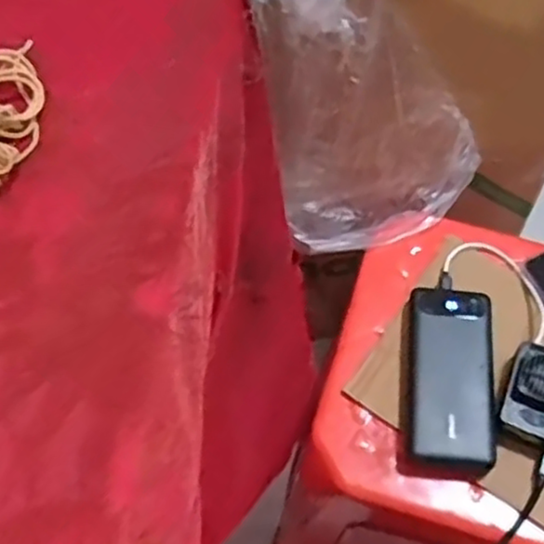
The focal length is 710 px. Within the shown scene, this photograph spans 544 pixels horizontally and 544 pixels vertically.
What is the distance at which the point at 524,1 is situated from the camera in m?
0.619

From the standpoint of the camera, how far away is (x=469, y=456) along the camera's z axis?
57.1cm

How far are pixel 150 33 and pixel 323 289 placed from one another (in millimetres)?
644

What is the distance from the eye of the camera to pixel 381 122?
0.691 metres

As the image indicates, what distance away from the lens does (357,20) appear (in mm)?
597

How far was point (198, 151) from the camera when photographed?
1.136 ft

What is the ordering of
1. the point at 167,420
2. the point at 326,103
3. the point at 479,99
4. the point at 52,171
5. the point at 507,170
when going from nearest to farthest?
the point at 167,420 → the point at 52,171 → the point at 326,103 → the point at 479,99 → the point at 507,170

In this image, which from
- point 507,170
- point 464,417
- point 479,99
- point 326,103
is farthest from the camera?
point 507,170

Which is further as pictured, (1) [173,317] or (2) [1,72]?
(2) [1,72]

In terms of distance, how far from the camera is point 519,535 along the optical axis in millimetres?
578

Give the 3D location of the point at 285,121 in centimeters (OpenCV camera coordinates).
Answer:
(1.4, -14.7, 68.0)

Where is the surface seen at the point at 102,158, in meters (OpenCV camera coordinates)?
(-0.080, -0.054, 0.336)

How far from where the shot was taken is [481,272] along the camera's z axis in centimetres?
67.5

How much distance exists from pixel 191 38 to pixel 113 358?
0.194m

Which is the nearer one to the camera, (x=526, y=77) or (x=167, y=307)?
(x=167, y=307)

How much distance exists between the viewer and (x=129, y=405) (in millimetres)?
284

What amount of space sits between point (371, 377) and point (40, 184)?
37.5 cm

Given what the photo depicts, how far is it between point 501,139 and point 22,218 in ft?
2.042

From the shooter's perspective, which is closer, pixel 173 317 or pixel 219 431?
pixel 173 317

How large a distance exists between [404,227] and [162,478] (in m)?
0.468

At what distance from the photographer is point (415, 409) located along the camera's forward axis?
59.7 centimetres

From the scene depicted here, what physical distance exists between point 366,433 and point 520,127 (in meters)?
0.401

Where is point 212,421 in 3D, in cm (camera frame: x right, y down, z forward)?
(-5.5, 14.0, 67.8)
